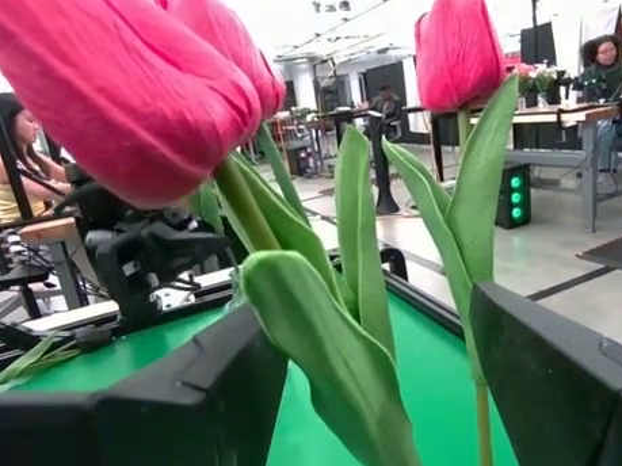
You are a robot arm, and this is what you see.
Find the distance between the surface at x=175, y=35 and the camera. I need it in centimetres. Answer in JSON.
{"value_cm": 7.0}
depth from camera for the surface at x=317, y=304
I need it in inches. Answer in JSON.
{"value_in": 3.1}
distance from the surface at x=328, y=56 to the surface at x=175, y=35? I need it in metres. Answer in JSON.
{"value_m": 5.749}
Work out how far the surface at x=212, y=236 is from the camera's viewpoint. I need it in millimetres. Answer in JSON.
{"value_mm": 450}
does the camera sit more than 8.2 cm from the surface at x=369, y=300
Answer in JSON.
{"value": true}
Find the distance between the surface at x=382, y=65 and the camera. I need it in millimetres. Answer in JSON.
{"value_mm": 5220}
